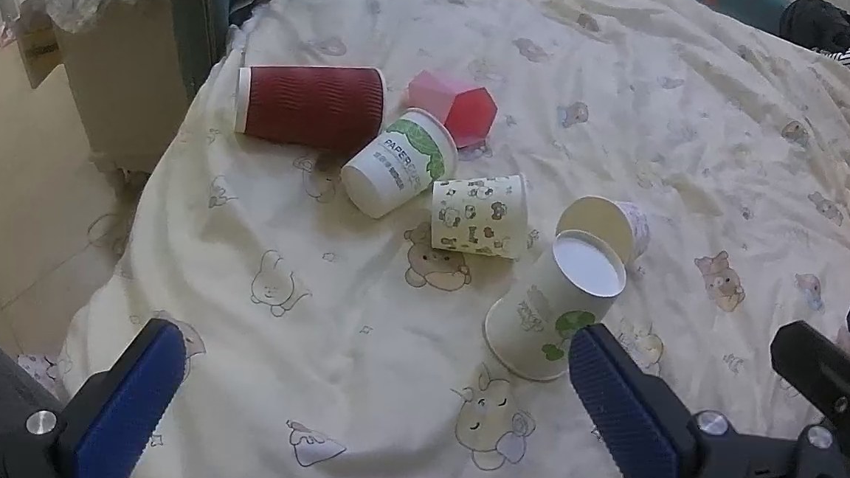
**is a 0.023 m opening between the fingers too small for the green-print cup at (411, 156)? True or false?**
True

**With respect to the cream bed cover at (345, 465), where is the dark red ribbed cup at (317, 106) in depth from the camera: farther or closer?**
Farther

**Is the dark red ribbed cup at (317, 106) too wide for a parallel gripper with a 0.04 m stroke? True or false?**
True

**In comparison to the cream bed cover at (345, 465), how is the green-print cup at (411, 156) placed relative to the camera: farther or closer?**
Farther

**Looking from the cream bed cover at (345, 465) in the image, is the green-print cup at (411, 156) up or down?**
Up

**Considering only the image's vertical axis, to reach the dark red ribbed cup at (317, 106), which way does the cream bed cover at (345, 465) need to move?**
Up

